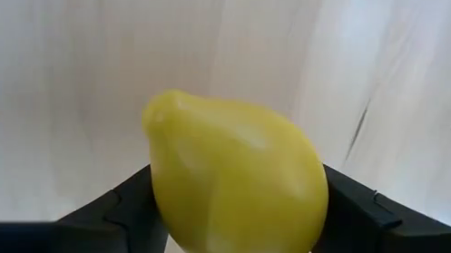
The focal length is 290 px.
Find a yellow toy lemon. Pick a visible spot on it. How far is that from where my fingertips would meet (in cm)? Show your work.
Where the fingertips would meet: at (236, 167), depth: about 11.0 cm
Yellow toy lemon: at (240, 185), depth: about 7.3 cm
Forward = object depth - fingertip depth = 7.3 - 11.0 = -3.7 cm
Right of the fingertips: about -0.3 cm
Down from the fingertips: about -0.2 cm
Total distance = sqrt(forward^2 + right^2 + down^2) = sqrt((-3.7)^2 + (-0.3)^2 + (-0.2)^2) = 3.7 cm
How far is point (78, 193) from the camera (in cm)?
12.7
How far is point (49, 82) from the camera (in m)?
0.111
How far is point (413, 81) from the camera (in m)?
0.185
